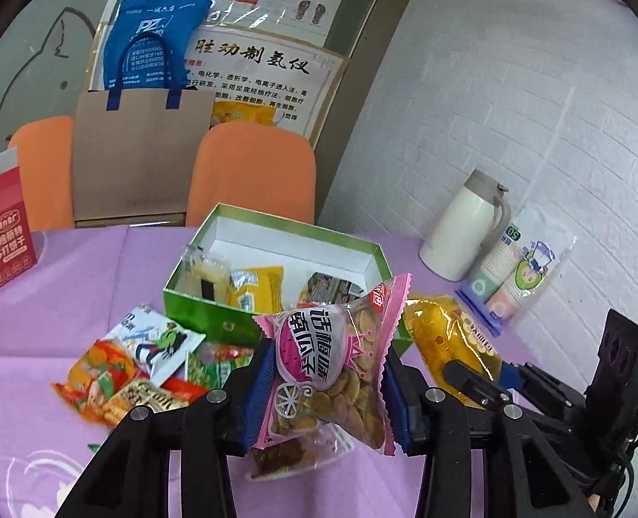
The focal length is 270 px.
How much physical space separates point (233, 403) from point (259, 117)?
1015 millimetres

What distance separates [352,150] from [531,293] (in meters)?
0.89

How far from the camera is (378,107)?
913mm

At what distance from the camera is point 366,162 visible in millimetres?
995

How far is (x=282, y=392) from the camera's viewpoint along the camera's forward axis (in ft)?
0.34

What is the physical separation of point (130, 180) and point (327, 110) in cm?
77.5

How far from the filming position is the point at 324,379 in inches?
4.09

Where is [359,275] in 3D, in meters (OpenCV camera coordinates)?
(0.073, 0.030, 0.479)

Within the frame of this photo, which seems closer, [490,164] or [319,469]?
[319,469]

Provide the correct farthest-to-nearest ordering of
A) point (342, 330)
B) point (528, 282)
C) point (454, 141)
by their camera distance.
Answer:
point (454, 141)
point (528, 282)
point (342, 330)

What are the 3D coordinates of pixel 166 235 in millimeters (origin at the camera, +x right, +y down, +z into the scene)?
(-255, -42, 399)

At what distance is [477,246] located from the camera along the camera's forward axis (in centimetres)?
52.9

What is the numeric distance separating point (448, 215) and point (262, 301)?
1.503 feet

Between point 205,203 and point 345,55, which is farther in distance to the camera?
point 345,55

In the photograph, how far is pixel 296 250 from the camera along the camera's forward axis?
0.45m

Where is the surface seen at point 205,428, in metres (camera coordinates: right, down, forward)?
(-0.031, 0.045, 0.057)

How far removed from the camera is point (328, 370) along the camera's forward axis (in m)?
0.10

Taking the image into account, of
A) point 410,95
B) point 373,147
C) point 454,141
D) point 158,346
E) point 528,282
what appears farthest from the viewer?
point 373,147

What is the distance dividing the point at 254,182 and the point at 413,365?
0.59m

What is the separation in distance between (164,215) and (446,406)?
2.779 feet

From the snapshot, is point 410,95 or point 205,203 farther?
point 410,95

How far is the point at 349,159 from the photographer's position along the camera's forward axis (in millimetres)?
1087

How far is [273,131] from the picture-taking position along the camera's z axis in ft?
2.24
